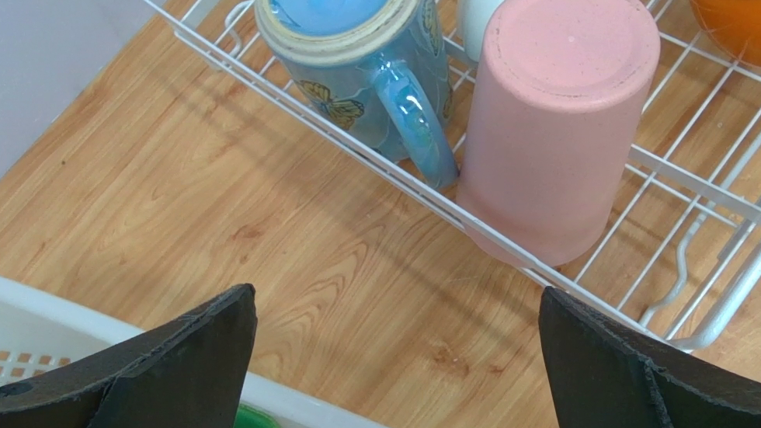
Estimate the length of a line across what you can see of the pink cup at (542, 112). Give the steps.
Physical size: about 6.5 cm
Endpoints: (474, 91), (632, 141)
Size in the image = sqrt((632 - 474)^2 + (141 - 91)^2) = 166 px
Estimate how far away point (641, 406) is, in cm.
8.8
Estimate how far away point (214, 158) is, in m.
0.42
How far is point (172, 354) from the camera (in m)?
0.10
